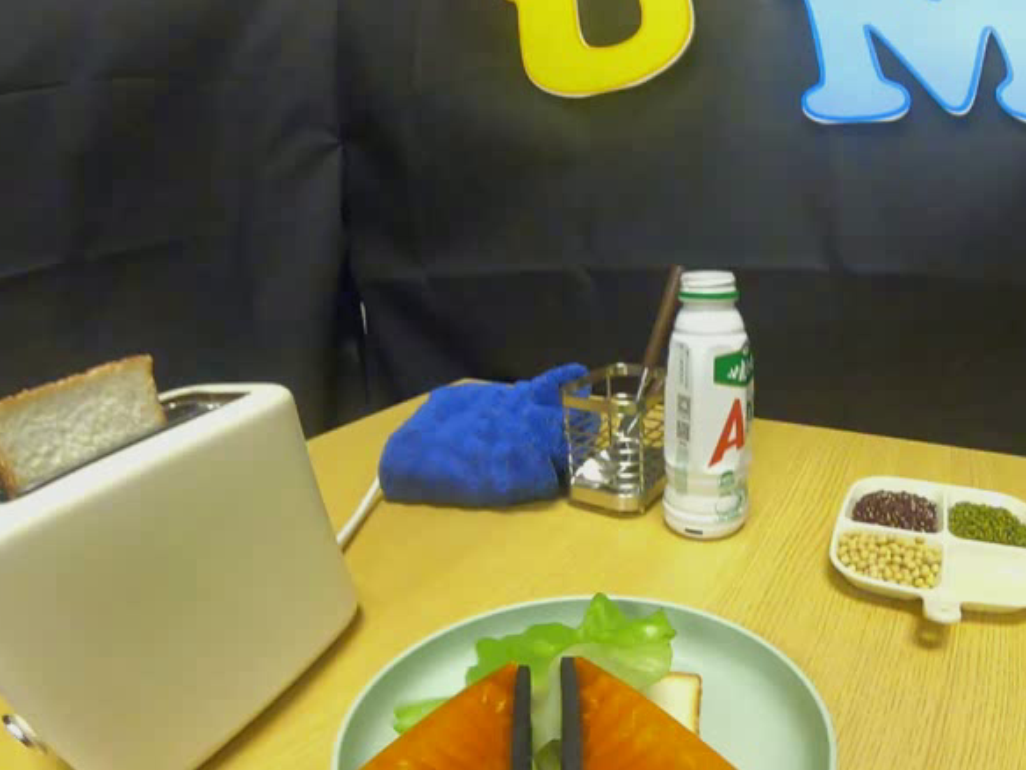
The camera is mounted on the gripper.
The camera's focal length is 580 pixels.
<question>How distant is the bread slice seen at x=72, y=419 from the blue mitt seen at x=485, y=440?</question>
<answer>31.8 cm</answer>
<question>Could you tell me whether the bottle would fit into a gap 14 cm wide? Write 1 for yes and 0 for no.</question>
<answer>1</answer>
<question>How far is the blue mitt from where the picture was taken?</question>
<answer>46.7 cm</answer>
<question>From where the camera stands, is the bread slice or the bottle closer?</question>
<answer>the bread slice</answer>
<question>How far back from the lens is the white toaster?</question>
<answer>17.7 cm</answer>
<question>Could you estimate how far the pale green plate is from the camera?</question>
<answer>22.0 cm</answer>
